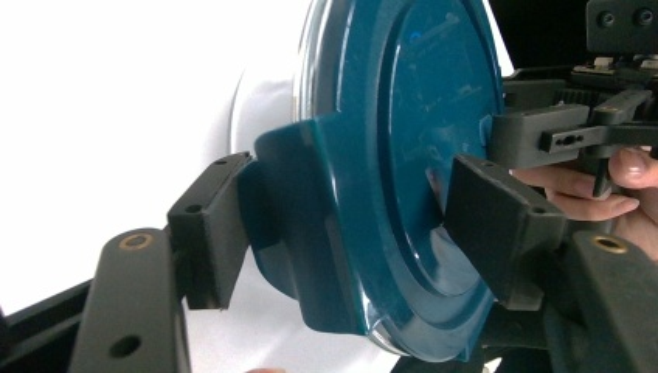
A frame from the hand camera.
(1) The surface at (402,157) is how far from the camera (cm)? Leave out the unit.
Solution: 9.5
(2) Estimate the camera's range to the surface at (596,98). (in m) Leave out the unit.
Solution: 0.174
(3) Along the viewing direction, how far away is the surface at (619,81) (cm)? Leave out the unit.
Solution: 17.2
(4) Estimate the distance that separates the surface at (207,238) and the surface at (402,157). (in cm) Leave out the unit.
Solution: 5.6
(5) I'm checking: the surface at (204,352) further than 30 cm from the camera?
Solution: No
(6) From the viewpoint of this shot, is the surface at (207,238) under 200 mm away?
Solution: Yes
